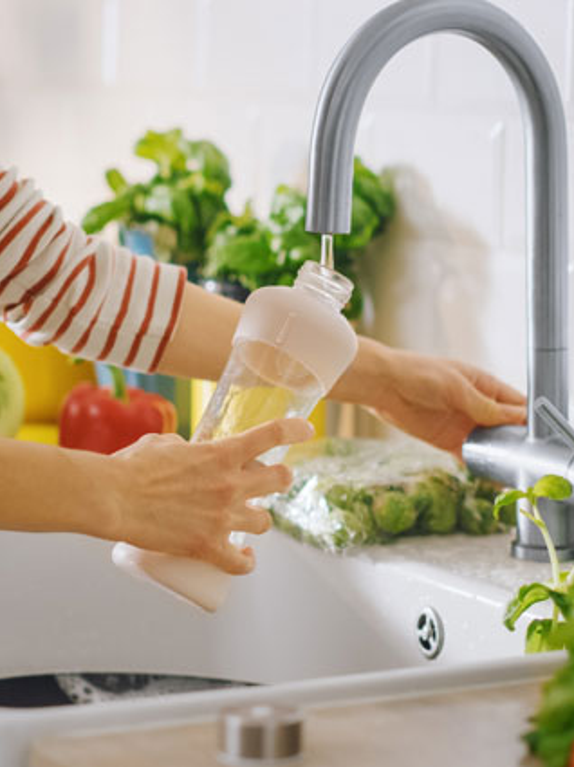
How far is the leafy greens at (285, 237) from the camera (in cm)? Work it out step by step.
Endpoints: (212, 236), (370, 279)
True size ~ 15.5 cm
Apparent size = sqrt((370 - 212)**2 + (279 - 236)**2) = 164 px
Focal length ~ 1710 px
Depth = focal length * true size / apparent size = 1710 * 15.5 / 164 = 161.6 cm
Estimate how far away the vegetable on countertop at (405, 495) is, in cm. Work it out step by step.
Endpoints: (273, 516), (512, 517)
True size ~ 19.2 cm
Apparent size = sqrt((512 - 273)**2 + (517 - 516)**2) = 239 px
Depth = focal length * true size / apparent size = 1710 * 19.2 / 239 = 137.4 cm
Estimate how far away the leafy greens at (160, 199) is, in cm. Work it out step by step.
Endpoints: (105, 170), (225, 218)
True size ~ 13.4 cm
Apparent size = sqrt((225 - 105)**2 + (218 - 170)**2) = 129 px
Depth = focal length * true size / apparent size = 1710 * 13.4 / 129 = 177.6 cm
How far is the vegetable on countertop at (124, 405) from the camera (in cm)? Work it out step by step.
Endpoints: (59, 416), (176, 416)
True size ~ 11.9 cm
Apparent size = 176 - 59 = 117 px
Depth = focal length * true size / apparent size = 1710 * 11.9 / 117 = 173.9 cm
